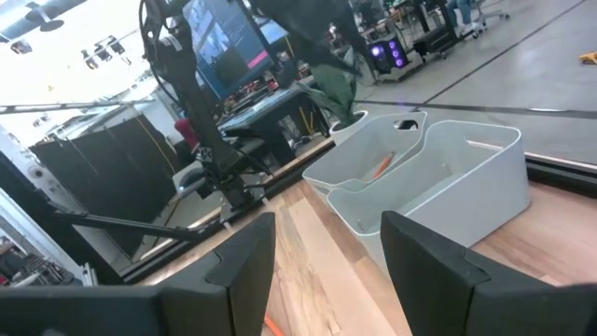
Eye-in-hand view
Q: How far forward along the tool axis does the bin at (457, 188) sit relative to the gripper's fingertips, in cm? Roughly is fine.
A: 16
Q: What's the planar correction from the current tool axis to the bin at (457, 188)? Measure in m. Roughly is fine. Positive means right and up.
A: (0.14, -0.06)
